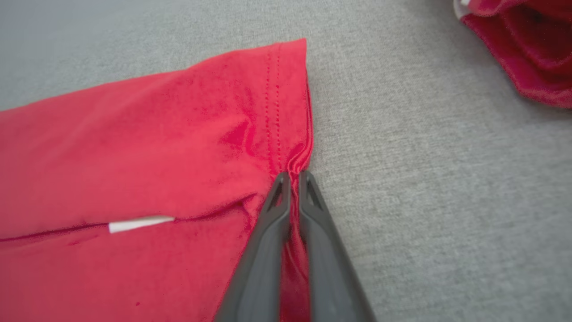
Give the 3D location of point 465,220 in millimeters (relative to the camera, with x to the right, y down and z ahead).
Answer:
(68, 23, 82)

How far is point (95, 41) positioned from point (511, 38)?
302mm

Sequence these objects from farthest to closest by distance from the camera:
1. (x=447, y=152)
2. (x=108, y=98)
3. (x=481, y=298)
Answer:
(x=108, y=98) > (x=447, y=152) > (x=481, y=298)

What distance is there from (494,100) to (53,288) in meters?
0.216

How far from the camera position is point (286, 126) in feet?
0.329

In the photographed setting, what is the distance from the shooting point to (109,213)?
9.4cm

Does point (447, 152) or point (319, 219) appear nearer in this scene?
point (319, 219)

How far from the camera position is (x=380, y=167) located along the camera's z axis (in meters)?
0.095

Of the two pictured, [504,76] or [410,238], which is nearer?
[410,238]

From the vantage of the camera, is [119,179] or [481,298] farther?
[119,179]

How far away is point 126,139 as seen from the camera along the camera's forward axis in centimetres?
11.0

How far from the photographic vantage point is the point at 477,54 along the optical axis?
0.117m

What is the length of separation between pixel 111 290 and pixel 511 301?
0.483ft

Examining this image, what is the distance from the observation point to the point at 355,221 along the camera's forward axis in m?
0.087

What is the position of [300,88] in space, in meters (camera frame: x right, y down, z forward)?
(0.006, -0.033, 0.103)

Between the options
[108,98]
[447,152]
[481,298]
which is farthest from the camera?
[108,98]

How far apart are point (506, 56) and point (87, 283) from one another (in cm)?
22.2

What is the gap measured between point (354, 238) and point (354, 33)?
123 millimetres

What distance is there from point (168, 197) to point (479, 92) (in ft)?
0.507

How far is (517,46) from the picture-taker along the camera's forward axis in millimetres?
107

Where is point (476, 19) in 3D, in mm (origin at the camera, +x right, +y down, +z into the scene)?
(109, -81, 122)

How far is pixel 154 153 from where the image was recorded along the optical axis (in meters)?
0.104

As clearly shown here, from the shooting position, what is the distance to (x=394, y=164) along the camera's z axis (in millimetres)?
95
